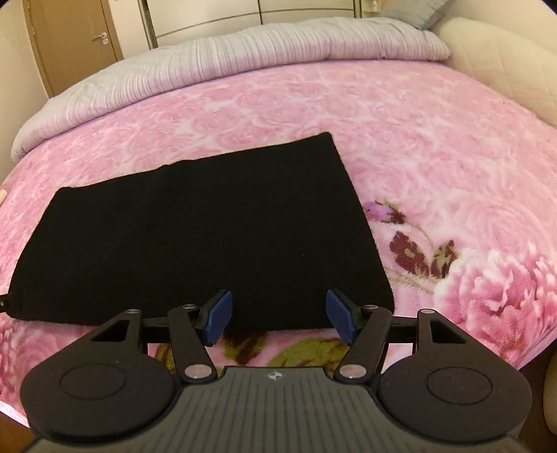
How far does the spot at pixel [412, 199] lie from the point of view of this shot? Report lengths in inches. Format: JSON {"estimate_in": 9.8}
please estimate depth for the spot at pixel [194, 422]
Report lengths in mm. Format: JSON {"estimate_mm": 41}
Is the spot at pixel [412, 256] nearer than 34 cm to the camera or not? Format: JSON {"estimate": true}
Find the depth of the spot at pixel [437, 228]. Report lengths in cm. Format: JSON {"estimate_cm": 21.6}
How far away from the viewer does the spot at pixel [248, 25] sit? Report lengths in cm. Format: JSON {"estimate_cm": 149.7}
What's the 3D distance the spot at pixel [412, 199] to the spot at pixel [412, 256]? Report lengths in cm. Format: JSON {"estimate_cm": 8.1}
